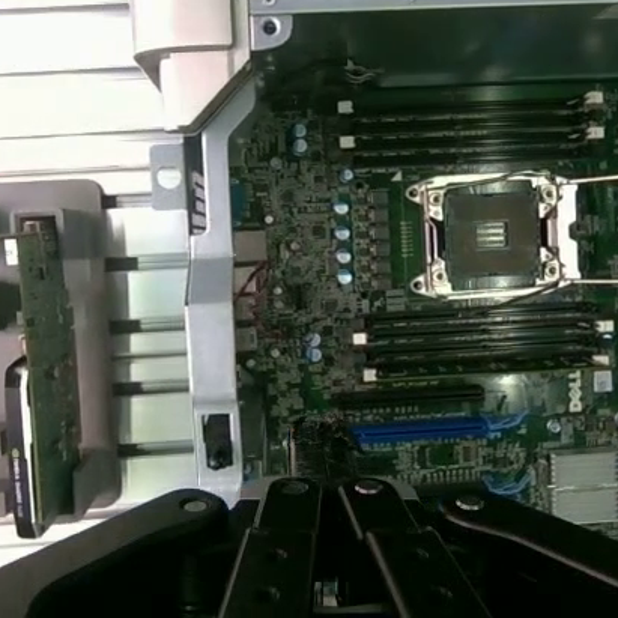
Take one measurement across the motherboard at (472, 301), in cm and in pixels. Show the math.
Actual span ≈ 23.9 cm
Opposite edges: (470, 89), (475, 480)
Span in pixels = √((475 − 470)² + (480 − 89)²) = 391 px
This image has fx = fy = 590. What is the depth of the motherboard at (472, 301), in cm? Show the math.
Distance = focal length × actual span / span in pixels = 590 × 23.9 / 391 = 36.1 cm
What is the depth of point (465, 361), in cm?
35.9
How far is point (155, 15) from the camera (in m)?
0.206
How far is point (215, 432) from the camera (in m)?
0.211
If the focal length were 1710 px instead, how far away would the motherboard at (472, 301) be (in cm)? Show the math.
Distance = focal length × actual span / span in pixels = 1710 × 23.9 / 391 = 104.5 cm
